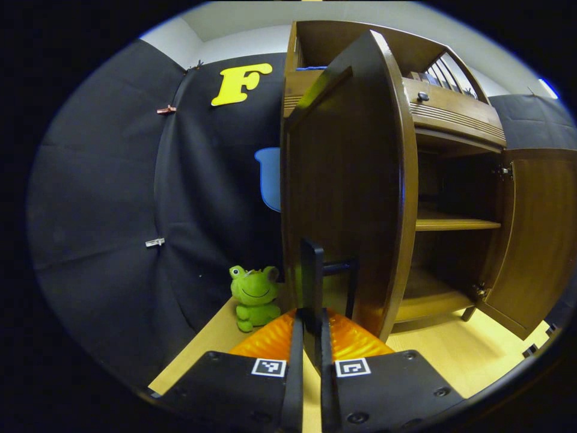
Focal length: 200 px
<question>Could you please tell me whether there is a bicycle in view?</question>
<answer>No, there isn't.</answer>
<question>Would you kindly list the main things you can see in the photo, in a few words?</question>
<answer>Cabinet, frog toy, yellow letter, blue object, dark cloth, clips, gripper.</answer>
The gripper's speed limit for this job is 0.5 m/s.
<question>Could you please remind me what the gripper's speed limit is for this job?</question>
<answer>The gripper's speed limit for this job is 0.5 m/s.</answer>
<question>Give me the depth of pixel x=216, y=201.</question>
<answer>32.0 inches.</answer>
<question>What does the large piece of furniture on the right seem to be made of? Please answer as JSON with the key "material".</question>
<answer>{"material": "wood"}</answer>
